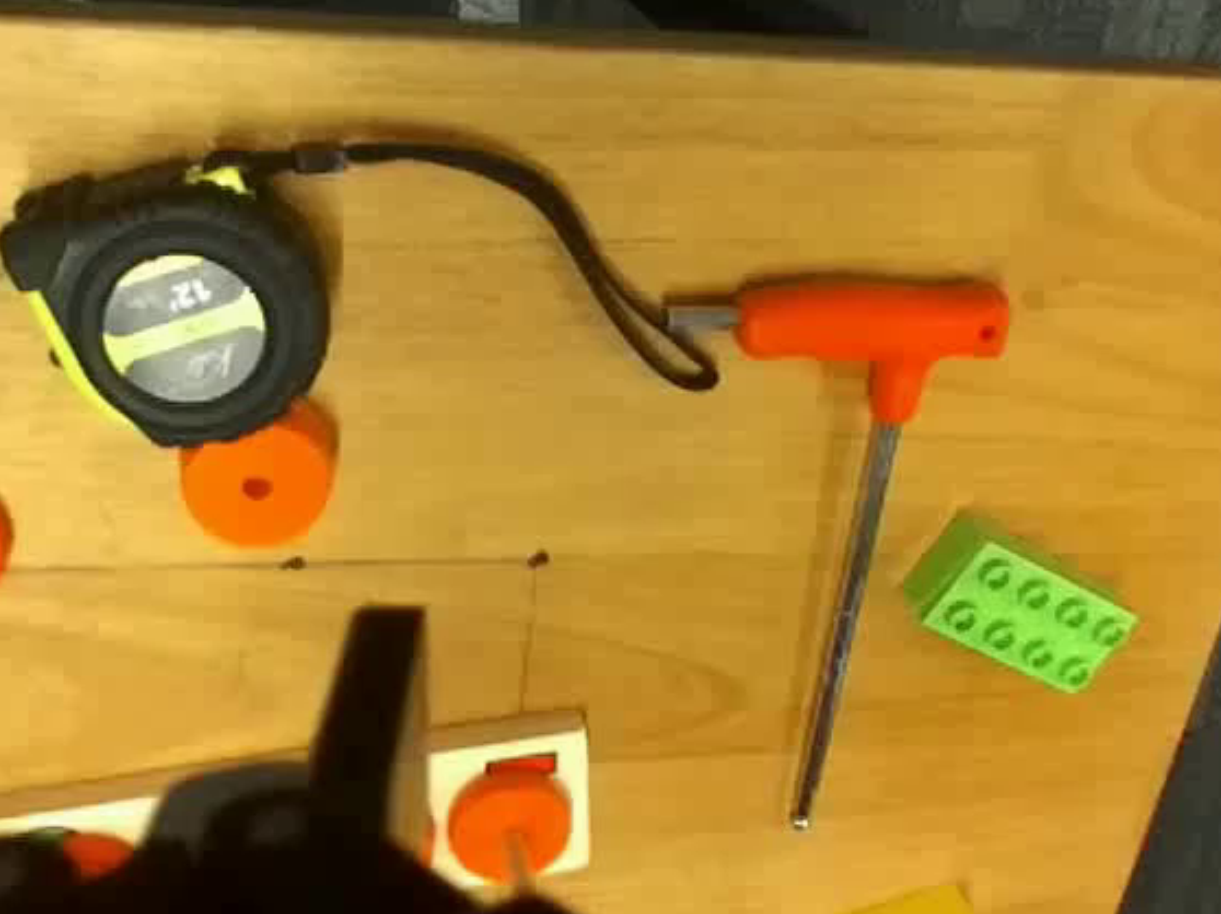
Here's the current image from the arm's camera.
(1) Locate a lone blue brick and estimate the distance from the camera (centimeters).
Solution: There isn't a lone blue brick in this view.
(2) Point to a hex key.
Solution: column 871, row 320
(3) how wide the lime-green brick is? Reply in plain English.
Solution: Side to side, the width of the lime-green brick is about 3.7 cm.
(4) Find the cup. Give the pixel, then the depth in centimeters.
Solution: I don't see the cup anywhere in the frame.
